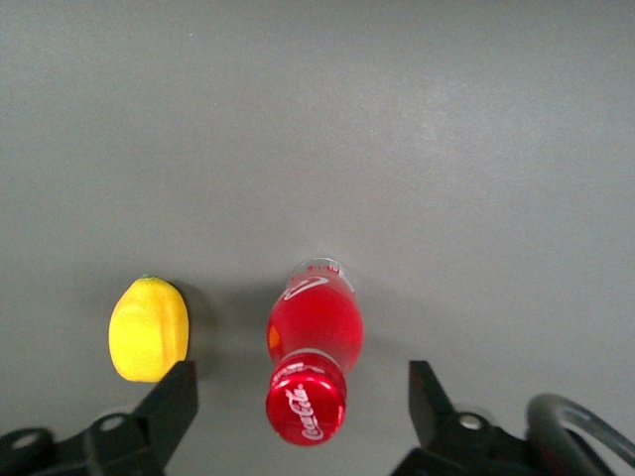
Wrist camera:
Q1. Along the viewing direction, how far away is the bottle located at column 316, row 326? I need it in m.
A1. 0.162m

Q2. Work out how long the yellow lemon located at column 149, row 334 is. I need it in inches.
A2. 2.9in

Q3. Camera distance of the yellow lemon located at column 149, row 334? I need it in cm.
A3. 26.3cm

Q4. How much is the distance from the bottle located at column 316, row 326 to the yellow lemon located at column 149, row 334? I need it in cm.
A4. 15.8cm

